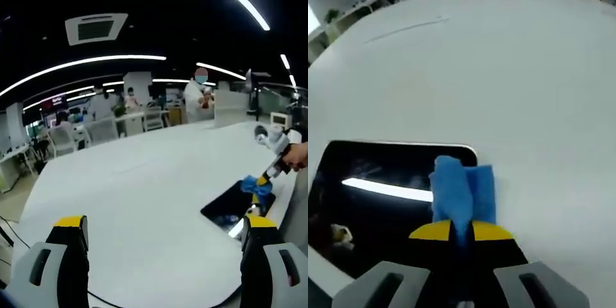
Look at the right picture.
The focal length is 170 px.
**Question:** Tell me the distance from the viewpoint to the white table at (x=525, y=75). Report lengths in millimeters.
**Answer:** Around 201 millimeters.

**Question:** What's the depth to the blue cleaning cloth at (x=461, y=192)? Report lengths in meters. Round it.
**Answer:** Approximately 0.11 meters.

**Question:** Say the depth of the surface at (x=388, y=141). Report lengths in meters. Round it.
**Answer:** It's about 0.18 meters away.

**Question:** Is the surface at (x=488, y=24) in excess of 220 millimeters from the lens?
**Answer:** Yep.

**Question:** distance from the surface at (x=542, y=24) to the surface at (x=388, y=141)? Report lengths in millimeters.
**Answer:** My estimate is 383 millimeters.

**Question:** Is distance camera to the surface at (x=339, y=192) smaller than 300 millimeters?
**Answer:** Yep.

